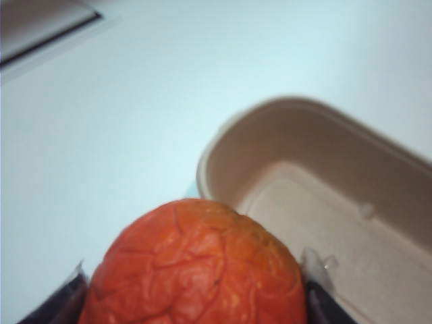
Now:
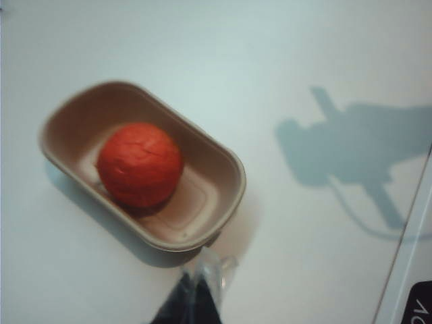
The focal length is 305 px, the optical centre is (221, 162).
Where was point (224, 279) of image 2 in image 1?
out of view
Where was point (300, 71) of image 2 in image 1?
out of view
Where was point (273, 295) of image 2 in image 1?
out of view
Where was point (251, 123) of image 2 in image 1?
out of view
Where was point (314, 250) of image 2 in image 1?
out of view
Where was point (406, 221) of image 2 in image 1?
out of view
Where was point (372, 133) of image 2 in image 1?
out of view
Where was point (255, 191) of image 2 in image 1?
out of view
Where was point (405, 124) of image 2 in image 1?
out of view
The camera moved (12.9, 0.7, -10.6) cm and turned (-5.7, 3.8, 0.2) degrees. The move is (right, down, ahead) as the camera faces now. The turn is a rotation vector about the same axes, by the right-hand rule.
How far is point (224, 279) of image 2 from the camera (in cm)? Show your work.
In image 1: out of view, so can't triangulate
Estimated depth ≈ 27.3 cm
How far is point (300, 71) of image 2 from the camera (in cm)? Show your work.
In image 1: out of view, so can't triangulate
Estimated depth ≈ 41.7 cm
